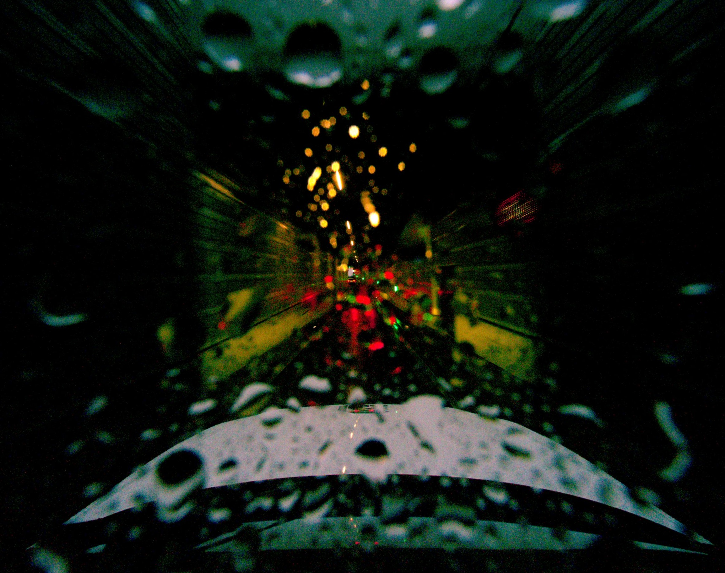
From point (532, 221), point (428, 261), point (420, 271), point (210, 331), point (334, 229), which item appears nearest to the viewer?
point (532, 221)

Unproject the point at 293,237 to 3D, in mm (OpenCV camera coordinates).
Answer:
(-2449, -1690, 10721)

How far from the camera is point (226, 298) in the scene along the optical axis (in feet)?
17.2

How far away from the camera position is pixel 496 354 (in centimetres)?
571

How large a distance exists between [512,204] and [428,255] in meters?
6.99

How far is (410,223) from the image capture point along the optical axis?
1470 centimetres

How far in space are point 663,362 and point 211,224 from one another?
5620 mm

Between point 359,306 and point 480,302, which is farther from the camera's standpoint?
point 359,306

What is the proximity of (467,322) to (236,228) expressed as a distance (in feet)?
18.0

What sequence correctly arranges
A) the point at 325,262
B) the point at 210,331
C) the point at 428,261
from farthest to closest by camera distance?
the point at 325,262 > the point at 428,261 > the point at 210,331

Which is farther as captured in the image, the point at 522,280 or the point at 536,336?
the point at 522,280

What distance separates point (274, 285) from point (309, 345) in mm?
1875

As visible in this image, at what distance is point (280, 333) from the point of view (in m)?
8.59

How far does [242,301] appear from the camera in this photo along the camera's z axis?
19.6ft

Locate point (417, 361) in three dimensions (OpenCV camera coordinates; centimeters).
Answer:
(117, 156, 647)

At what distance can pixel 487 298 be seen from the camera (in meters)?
6.12

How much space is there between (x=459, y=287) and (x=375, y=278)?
1561 cm

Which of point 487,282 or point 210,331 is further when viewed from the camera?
point 487,282

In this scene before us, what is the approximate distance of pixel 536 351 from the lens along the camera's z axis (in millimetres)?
4425

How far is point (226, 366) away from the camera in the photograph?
5142 mm

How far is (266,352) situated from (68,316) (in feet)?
16.4

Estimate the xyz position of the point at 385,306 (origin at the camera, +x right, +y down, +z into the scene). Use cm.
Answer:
(174, 151, 2309)

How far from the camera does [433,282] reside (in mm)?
10790
